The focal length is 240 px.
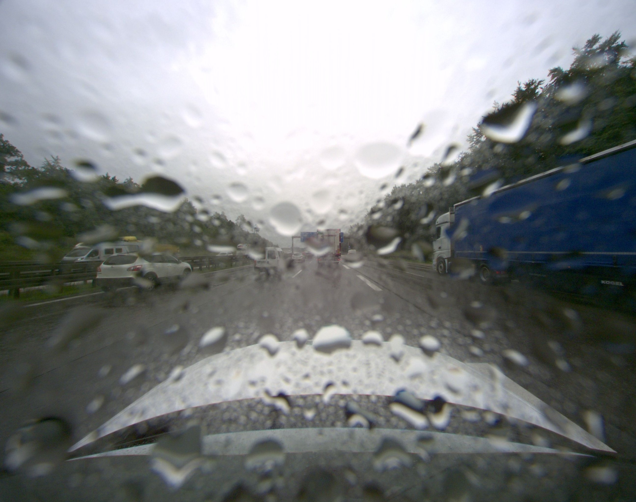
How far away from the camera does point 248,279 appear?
1550cm

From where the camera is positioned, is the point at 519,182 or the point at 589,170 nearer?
the point at 589,170

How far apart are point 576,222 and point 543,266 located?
2.02 m

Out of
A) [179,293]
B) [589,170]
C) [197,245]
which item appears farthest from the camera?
[197,245]

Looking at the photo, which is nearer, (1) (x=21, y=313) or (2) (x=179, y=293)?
(1) (x=21, y=313)

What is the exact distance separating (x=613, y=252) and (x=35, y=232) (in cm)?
6291

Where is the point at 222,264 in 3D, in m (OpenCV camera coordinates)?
(-10.69, 1.58, 25.49)

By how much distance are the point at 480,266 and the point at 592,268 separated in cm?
445

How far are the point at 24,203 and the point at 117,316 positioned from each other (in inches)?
1997

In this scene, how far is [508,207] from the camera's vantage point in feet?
29.6

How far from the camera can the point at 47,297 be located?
337 inches

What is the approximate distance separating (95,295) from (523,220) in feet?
50.2

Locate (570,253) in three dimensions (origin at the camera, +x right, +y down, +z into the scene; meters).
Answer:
(6.99, 0.11, 6.72)

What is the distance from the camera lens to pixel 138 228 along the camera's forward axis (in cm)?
6201

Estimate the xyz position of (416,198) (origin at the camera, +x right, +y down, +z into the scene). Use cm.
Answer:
(2032, -1091, 5124)

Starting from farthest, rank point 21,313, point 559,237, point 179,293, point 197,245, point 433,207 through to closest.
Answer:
point 197,245
point 433,207
point 179,293
point 21,313
point 559,237

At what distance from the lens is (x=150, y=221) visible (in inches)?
2555

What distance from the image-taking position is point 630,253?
5385mm

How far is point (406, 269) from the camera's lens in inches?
740

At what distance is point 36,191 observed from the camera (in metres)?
41.8

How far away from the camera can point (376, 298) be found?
7646 mm

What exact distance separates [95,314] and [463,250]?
51.9ft

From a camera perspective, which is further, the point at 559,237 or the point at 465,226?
the point at 465,226
